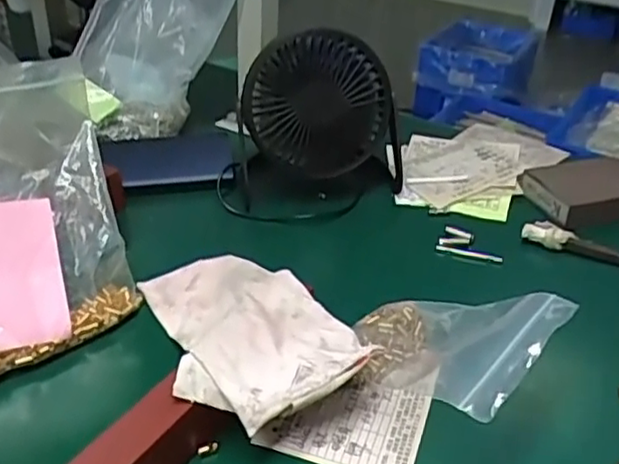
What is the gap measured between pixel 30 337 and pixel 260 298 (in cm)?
14.5

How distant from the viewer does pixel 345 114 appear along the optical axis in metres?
0.545

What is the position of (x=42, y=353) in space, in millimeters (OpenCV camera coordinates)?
(-166, 76, 414)

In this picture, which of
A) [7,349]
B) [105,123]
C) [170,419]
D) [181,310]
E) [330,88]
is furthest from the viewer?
[105,123]

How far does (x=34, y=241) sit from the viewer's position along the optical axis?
1.408 ft

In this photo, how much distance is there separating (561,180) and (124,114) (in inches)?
16.14

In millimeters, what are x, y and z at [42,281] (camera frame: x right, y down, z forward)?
(-171, 32, 426)

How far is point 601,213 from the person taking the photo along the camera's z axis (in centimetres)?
55.0

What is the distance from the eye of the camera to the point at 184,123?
0.683 meters

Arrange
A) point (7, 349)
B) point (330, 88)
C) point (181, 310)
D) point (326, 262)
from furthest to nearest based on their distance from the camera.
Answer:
point (326, 262) > point (330, 88) > point (181, 310) > point (7, 349)

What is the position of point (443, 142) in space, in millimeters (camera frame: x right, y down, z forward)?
(135, -90, 665)

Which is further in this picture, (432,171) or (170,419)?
(432,171)

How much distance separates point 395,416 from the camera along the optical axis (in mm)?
384

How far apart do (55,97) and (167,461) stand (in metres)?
0.416

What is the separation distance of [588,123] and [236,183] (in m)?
0.969

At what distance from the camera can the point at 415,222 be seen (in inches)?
22.56

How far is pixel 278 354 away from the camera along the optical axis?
0.370 meters

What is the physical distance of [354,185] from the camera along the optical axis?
0.634 meters

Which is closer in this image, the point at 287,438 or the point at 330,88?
the point at 287,438

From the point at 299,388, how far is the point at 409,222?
0.847ft

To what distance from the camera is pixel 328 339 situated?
379mm

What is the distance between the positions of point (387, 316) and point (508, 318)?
0.277ft

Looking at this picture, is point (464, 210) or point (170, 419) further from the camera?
point (464, 210)
